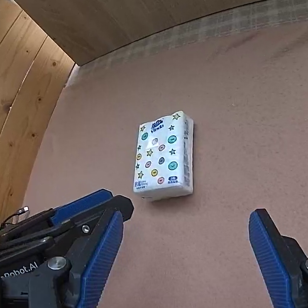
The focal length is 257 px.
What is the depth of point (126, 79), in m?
0.360
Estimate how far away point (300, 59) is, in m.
0.211
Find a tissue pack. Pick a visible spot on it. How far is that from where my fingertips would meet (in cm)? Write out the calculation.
Where the fingertips would meet: pixel (186, 218), depth ≈ 12.9 cm
Tissue pack: pixel (164, 165), depth ≈ 21.7 cm
Forward = object depth − fingertip depth = 21.7 − 12.9 = 8.8 cm
Right of the fingertips ≈ -1.9 cm
Down from the fingertips ≈ -2.1 cm
Straight-line distance = √(forward² + right² + down²) = √(8.8² + (-1.9)² + (-2.1)²) = 9.2 cm
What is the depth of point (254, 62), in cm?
24.0
